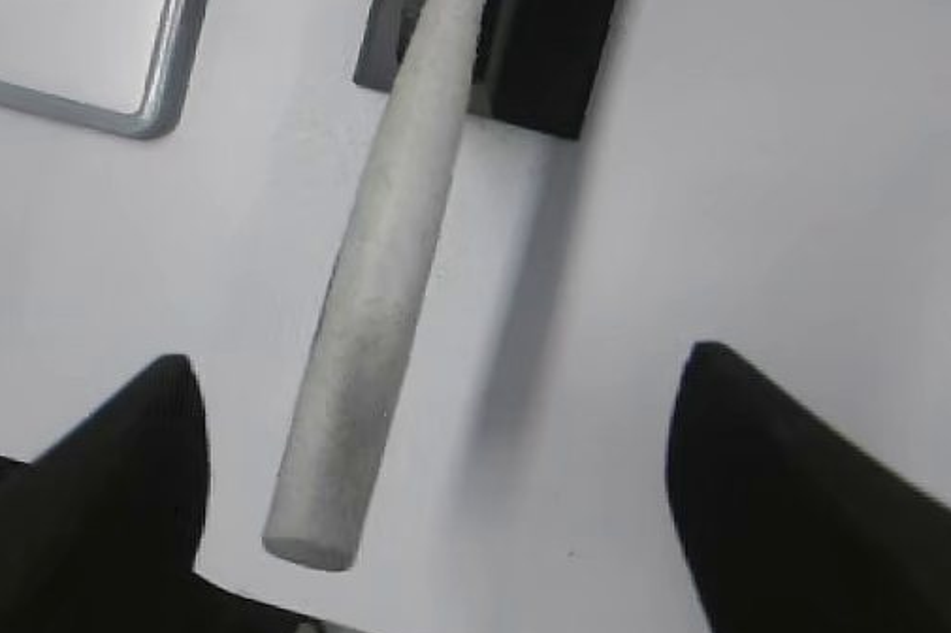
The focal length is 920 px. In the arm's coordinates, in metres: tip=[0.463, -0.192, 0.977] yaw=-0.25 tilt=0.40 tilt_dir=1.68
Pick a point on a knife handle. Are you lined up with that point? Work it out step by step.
Knife handle: at (381, 247)
Spot straight below the gripper: (513, 273)
Offset right in the image ~ -0.017 m
Offset up in the image ~ 0.019 m
Image right, in the arm's axes = (cos(yaw), sin(yaw)) = (cos(-0.25), sin(-0.25)) = (0.969, -0.247)
Image up, in the arm's axes = (-sin(yaw), cos(yaw)) = (0.247, 0.969)
Move = offset right * image right + offset up * image up = -0.017 * (0.969, -0.247) + 0.019 * (0.247, 0.969) = (-0.012, 0.023) m
Target = tip + move = (0.463, -0.192) + (-0.012, 0.023) = (0.451, -0.169) m
Distance to move = sqrt((-0.012)**2 + 0.023**2) = 0.026 m
Lined up (within 0.02 m)? 0.026 >= 0.02, so no
